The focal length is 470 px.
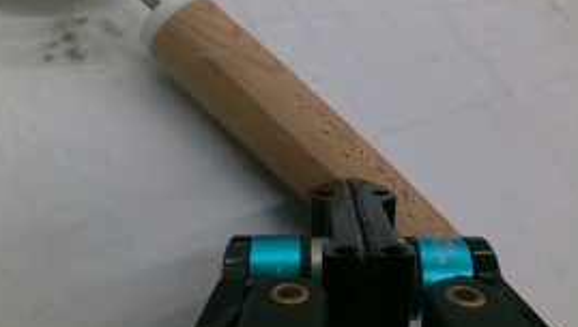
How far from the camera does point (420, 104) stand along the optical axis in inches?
6.25

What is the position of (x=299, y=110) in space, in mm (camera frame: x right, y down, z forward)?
(2, -11, 102)

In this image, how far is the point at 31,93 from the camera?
103 mm

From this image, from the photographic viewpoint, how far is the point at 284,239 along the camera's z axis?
0.084 meters

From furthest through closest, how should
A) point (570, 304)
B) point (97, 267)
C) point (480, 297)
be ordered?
1. point (570, 304)
2. point (97, 267)
3. point (480, 297)

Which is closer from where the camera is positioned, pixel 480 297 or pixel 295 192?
pixel 480 297

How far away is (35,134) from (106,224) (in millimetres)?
25

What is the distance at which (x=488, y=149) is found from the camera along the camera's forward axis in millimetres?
162

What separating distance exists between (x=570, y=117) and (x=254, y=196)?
15.8cm

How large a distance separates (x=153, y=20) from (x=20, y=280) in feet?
0.216

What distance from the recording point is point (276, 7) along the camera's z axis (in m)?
0.153

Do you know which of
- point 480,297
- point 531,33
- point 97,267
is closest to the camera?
point 480,297

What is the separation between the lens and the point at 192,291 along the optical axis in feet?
0.316

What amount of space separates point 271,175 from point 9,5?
0.240 ft

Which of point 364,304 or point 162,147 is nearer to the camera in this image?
point 364,304

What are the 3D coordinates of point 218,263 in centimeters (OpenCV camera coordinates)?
(-1.6, 2.2, 10.2)

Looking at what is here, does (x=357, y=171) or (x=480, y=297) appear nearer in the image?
(x=480, y=297)

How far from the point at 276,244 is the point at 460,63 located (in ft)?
0.435

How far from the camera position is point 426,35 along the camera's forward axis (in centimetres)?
18.2

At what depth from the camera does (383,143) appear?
0.465 feet

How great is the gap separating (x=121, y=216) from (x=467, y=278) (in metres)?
0.069

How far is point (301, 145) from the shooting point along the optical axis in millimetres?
100

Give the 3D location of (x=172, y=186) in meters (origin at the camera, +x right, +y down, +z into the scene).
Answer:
(-0.026, 0.005, 0.106)
